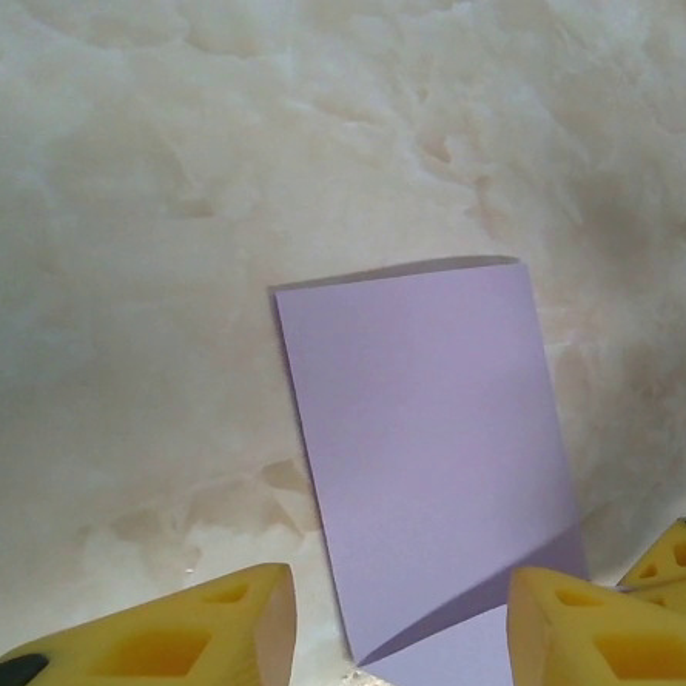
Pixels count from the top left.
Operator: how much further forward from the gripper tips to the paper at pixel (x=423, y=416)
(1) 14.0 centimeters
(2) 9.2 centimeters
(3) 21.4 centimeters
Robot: 2
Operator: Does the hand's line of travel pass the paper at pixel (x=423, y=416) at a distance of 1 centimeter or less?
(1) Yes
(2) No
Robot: 2
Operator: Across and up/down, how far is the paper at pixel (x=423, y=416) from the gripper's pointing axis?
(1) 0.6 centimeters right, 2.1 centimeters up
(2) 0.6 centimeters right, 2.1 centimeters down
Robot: 2
